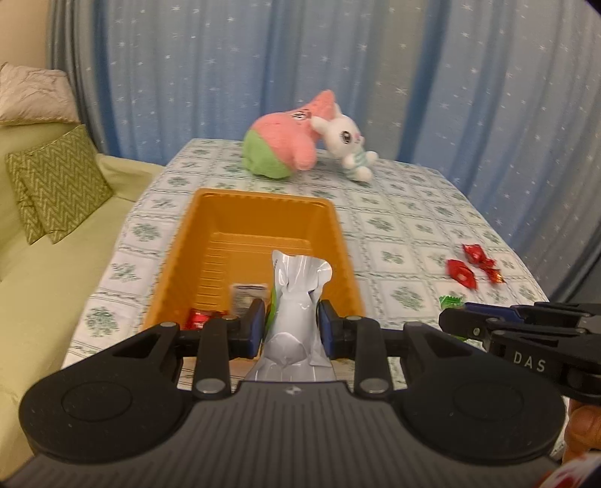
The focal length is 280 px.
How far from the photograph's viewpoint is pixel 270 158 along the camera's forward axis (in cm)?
55.0

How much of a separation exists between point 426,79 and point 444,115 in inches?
5.21

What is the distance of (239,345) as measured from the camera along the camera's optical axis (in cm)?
9.6

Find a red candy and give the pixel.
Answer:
(199,318)

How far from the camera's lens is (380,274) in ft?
1.35

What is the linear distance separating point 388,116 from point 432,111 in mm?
183

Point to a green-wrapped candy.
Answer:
(451, 301)

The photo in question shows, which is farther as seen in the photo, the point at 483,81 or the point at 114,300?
the point at 483,81

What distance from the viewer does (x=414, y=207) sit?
59.4 cm

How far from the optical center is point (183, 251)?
31.8 centimetres

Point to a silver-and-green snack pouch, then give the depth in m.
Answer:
(297,300), 0.146 m

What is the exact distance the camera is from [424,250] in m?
0.47

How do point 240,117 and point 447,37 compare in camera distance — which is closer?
point 447,37

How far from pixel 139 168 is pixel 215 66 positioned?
494 mm

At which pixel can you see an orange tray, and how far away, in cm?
(340, 240), 36.6 cm

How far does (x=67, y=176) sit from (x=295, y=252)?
3.270ft

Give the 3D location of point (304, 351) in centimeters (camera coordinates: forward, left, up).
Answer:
(11.8, -0.5, -5.1)

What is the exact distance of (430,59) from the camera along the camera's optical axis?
2.244ft

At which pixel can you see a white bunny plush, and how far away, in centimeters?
(348, 144), 58.2 centimeters

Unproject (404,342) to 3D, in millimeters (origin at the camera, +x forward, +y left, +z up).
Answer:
(88, -39, -37)

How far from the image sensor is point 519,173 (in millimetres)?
755

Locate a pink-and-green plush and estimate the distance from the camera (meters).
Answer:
(280, 146), 0.537 meters
